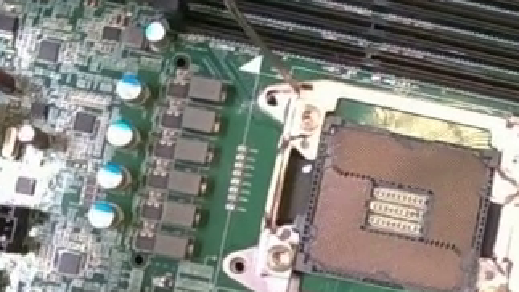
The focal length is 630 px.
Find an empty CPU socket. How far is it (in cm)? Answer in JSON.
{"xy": [389, 210], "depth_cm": 21.1}
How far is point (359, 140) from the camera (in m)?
0.21
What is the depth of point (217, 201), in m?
0.21
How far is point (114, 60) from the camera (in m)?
0.21
